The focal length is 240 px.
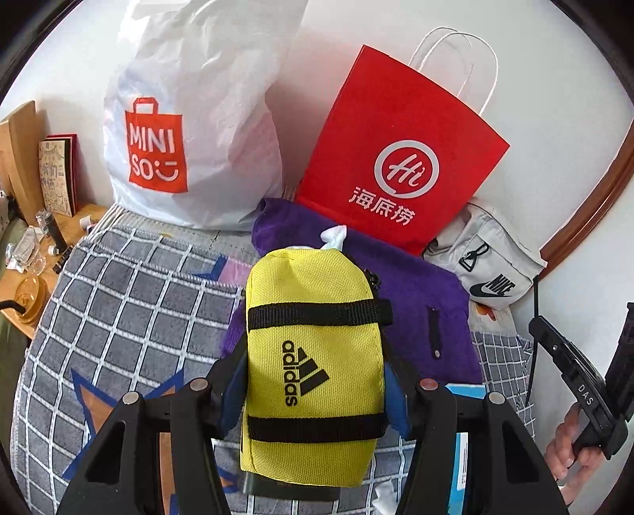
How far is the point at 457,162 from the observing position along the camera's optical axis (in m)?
0.246

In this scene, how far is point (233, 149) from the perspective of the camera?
7.35 inches

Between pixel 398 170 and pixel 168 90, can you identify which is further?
pixel 398 170

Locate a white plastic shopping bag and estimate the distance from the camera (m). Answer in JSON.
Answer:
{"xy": [190, 119], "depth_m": 0.151}

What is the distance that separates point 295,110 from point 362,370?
368 mm

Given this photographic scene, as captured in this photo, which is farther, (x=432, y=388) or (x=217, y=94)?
(x=217, y=94)

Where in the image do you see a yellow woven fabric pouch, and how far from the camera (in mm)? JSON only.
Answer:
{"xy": [313, 357], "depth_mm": 93}

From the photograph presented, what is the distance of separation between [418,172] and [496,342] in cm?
40.5

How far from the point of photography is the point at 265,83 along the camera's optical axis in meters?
0.153

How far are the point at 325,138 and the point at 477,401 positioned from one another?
0.285m

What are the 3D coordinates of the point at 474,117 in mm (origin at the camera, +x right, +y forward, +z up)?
(190, 195, 186)

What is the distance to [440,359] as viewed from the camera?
0.315 m

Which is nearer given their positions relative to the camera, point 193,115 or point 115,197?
point 193,115

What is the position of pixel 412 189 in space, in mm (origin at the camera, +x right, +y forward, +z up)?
(131, 290, 114)

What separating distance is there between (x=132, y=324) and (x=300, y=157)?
0.337 m

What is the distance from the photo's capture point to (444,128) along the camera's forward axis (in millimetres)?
216

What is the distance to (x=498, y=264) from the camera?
363 millimetres

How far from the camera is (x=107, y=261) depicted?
0.215 metres

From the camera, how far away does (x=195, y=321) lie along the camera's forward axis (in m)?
0.232
